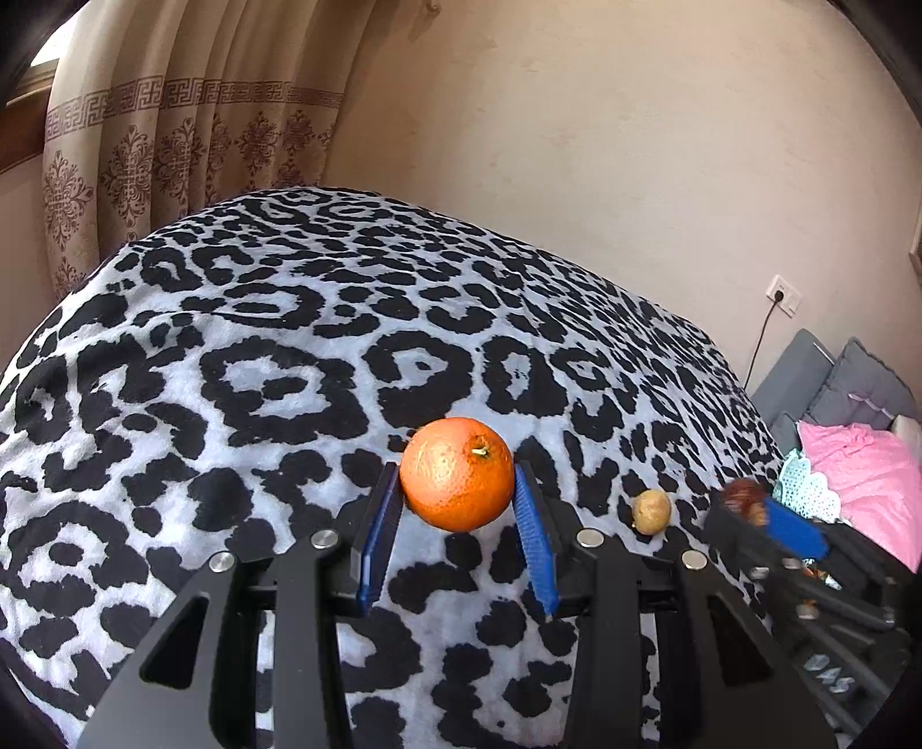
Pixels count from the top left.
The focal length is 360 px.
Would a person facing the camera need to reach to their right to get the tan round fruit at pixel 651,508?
no
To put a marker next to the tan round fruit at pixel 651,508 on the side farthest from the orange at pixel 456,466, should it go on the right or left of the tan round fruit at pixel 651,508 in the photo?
right
